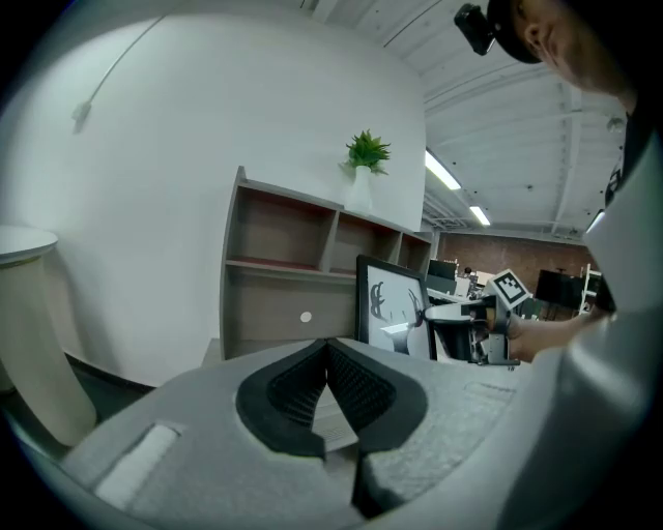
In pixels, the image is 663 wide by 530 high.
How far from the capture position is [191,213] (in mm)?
414

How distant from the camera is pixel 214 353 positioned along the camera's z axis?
420 mm

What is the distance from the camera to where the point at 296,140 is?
1.717ft

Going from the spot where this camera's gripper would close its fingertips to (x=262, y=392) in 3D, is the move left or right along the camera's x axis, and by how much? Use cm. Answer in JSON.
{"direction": "left", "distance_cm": 3.4}

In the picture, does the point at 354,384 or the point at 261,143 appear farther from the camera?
the point at 261,143

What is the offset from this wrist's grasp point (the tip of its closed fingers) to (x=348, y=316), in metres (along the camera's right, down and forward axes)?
(0.080, 0.212, 0.631)

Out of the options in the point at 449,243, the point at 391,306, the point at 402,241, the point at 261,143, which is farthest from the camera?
the point at 449,243

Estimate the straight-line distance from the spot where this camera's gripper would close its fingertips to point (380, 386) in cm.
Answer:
5.4

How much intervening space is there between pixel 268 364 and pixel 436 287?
3045 mm

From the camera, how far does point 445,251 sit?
15.152 feet

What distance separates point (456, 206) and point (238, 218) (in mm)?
4828

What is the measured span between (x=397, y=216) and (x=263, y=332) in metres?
0.855

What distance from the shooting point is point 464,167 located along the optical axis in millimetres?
1930

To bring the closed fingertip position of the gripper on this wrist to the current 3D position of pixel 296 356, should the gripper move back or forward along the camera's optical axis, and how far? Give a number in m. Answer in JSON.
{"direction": "back", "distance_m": 0.025}

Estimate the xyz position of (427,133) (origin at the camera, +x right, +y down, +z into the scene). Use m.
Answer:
(1.333, -1.791, 1.583)

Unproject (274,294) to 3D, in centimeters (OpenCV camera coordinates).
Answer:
(-21.6, 12.3, 57.0)

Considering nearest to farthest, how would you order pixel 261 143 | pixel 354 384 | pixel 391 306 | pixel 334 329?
pixel 354 384 < pixel 391 306 < pixel 261 143 < pixel 334 329

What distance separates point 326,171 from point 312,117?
0.263 m

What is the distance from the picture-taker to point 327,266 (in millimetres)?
510

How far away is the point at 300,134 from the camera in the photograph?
524 mm

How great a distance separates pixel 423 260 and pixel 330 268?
1.670 ft

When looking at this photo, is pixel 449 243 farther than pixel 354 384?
Yes

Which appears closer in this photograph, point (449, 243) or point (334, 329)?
point (334, 329)

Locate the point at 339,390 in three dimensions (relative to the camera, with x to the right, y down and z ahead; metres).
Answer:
(0.006, 0.086, 0.087)

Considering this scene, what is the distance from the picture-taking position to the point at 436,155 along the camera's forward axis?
1950mm

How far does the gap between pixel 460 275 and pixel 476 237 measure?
117.12 inches

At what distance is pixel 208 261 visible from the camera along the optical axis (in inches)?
18.16
